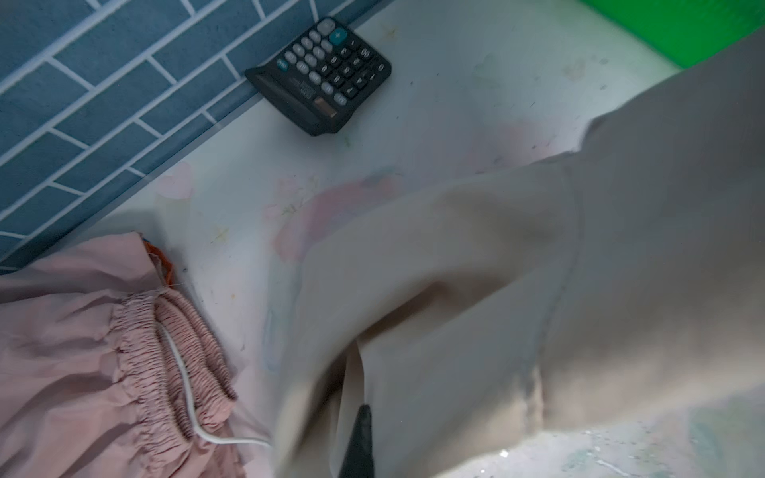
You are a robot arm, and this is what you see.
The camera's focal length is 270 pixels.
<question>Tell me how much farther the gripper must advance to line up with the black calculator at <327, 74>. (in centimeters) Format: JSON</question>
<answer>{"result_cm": 32.8}</answer>
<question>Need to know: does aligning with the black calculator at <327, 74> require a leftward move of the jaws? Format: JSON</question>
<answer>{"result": true}</answer>
